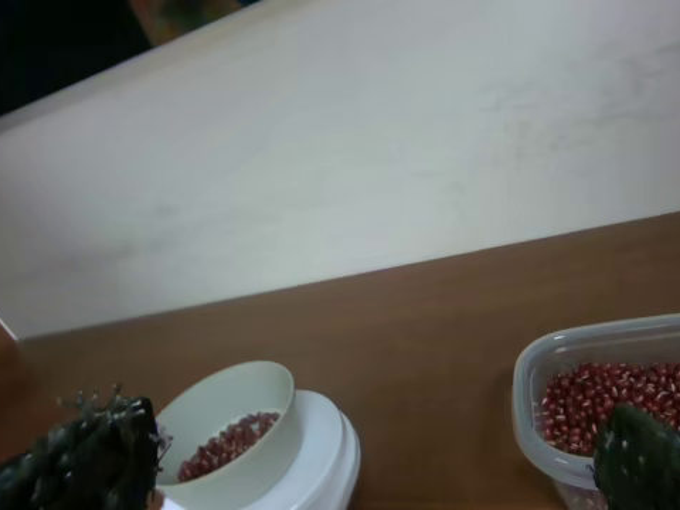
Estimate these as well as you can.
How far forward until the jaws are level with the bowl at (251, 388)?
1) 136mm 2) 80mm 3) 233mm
3) 233mm
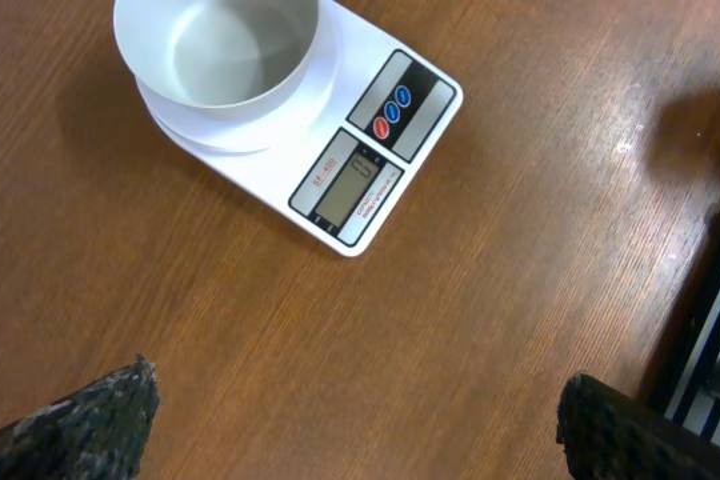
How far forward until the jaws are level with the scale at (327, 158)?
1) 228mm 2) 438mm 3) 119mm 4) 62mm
1) 228mm
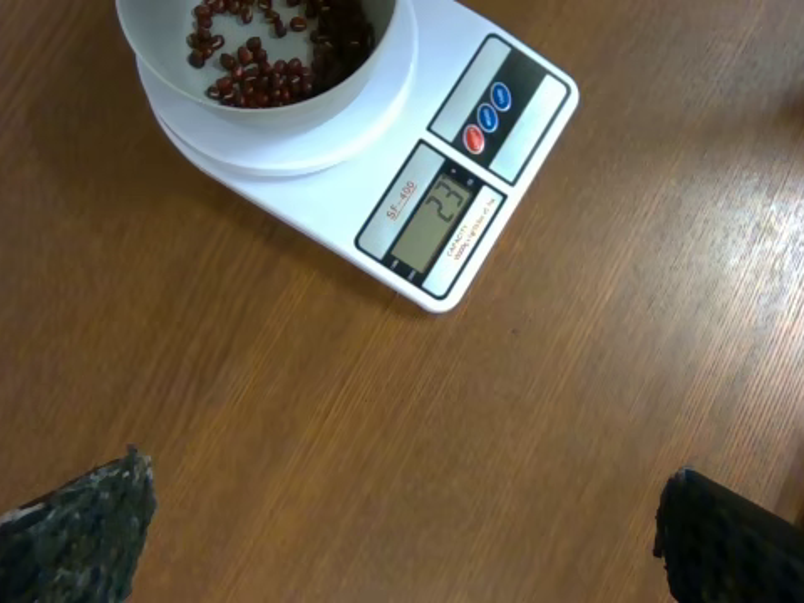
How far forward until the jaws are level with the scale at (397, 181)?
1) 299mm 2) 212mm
2) 212mm
